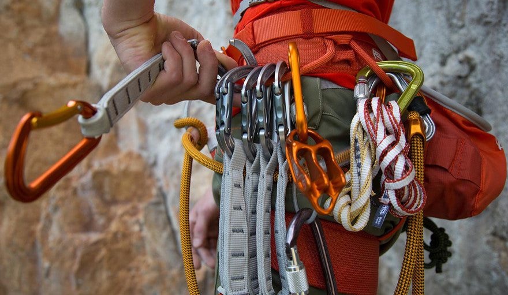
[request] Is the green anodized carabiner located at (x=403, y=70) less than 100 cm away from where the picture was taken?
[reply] Yes
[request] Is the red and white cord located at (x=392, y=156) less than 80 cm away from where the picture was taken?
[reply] Yes
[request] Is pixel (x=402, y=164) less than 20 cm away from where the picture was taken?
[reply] No
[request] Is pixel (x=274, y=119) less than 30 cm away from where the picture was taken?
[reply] No
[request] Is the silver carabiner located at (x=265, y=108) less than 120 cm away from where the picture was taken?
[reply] Yes
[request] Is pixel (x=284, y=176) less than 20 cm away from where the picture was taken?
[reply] No
